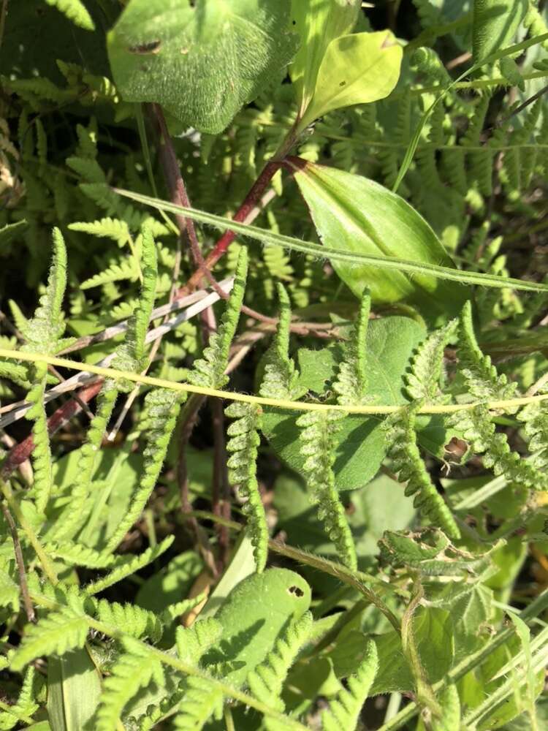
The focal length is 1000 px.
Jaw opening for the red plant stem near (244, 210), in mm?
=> It's about 3 millimetres across.
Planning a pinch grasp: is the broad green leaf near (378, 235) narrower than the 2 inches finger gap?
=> Yes.
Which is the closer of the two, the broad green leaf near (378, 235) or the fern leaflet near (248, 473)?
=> the fern leaflet
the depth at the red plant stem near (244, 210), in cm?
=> About 26 centimetres.
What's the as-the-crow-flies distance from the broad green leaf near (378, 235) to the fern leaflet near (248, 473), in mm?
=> About 76 millimetres, straight-line.
